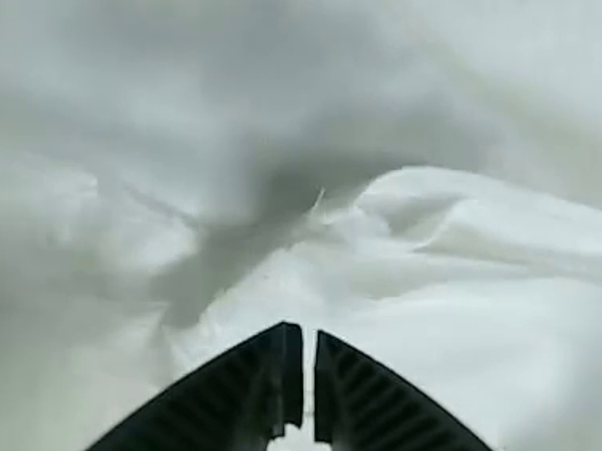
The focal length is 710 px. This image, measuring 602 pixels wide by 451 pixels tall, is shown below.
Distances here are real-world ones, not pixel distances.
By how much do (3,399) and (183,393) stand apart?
119mm

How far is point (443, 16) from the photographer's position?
0.573ft

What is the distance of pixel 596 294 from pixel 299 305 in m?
0.08

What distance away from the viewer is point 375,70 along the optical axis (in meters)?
0.18

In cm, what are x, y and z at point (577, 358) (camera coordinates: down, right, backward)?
(3.8, 7.9, -20.0)

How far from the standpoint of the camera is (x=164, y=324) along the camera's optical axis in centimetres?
19.8

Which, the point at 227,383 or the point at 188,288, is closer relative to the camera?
the point at 227,383

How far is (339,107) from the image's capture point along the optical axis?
181 mm

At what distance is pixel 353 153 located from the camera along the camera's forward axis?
18.4 cm

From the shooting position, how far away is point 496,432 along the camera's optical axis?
0.21 m

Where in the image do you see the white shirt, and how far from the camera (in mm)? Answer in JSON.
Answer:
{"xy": [532, 326], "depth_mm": 197}

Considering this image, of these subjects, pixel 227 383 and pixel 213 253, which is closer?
pixel 227 383

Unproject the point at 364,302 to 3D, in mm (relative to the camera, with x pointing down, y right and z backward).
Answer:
(21, 17, -191)

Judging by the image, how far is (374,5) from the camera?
0.573 ft

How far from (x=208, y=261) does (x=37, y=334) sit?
5.4 centimetres

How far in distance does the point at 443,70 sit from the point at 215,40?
0.06 metres

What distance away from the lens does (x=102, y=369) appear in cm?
20.5
